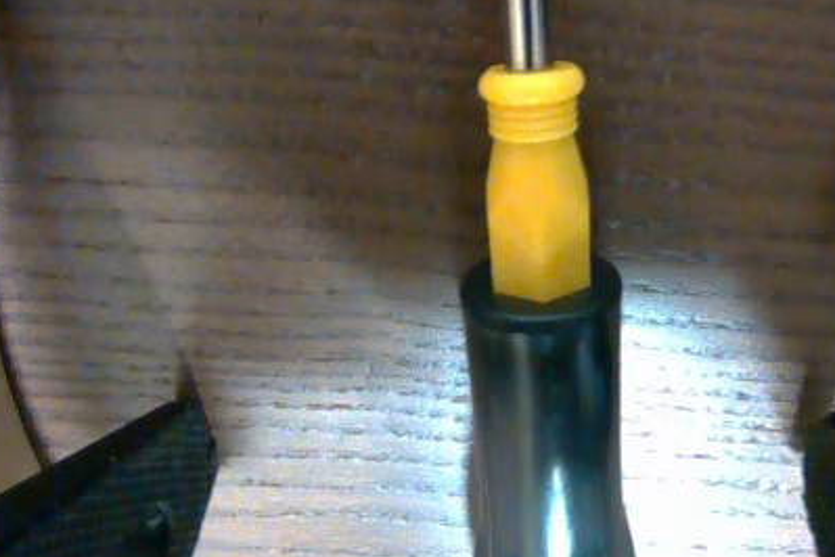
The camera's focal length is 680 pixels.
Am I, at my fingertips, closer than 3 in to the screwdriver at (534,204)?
Yes
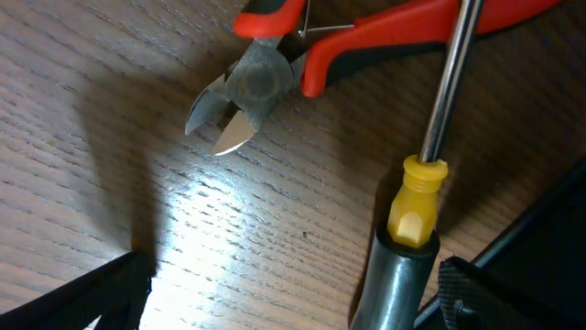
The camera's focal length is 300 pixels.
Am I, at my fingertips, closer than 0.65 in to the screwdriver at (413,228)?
No
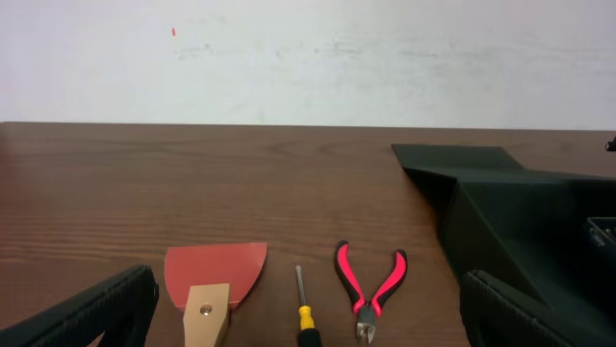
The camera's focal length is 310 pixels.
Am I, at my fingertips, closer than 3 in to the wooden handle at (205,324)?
No
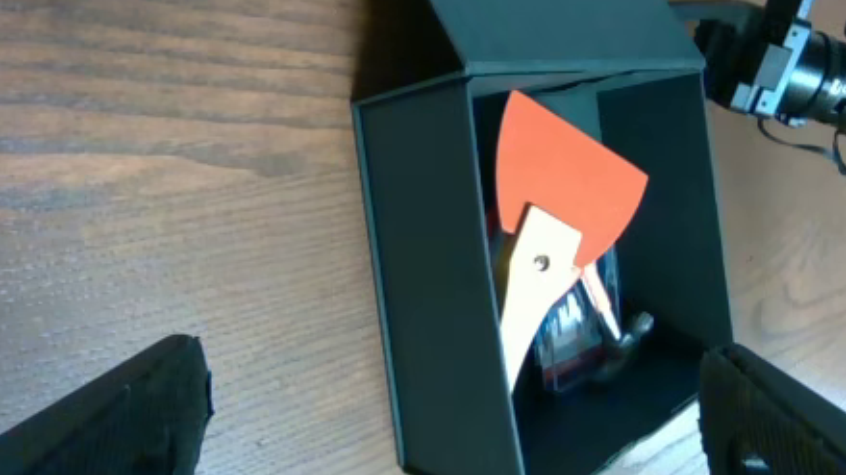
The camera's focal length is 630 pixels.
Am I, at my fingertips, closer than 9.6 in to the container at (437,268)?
Yes
